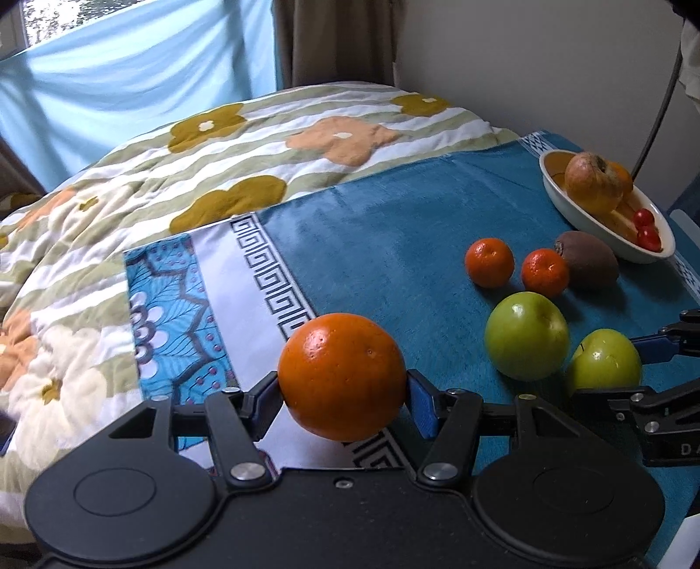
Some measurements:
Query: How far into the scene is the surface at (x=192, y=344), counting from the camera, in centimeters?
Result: 20.3 centimeters.
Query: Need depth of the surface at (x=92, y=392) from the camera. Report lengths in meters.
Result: 0.364 meters.
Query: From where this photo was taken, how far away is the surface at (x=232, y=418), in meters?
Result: 0.084 meters.
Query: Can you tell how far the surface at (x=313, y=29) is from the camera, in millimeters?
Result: 1002 millimeters.
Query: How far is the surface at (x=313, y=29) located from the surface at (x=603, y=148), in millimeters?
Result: 1188 millimeters.
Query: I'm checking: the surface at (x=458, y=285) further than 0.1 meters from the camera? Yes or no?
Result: Yes.
